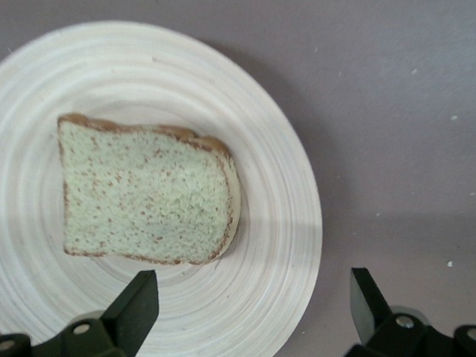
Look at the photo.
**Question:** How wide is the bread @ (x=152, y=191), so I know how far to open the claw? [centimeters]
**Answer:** 14.1

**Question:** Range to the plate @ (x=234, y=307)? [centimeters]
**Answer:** 27.1

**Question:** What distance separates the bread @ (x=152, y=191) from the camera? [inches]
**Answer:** 10.0

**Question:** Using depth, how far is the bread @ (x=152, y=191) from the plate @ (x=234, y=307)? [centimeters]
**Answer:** 11.6

